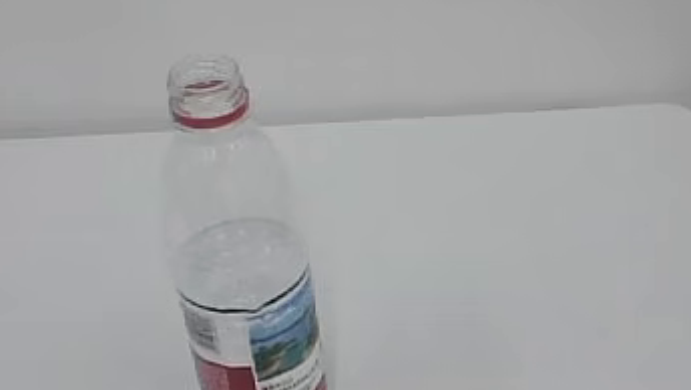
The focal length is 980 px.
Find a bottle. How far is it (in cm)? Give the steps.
Pixel: (244, 274)
Endpoints: (173, 284), (305, 251)
Apparent size = sqrt((305 - 173)^2 + (284 - 251)^2) = 136 px
Actual size: about 5.8 cm
Distance = focal length * actual size / apparent size = 980 * 5.8 / 136 = 41.8 cm
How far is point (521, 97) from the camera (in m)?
0.73
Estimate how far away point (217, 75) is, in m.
0.38
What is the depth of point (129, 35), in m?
0.69
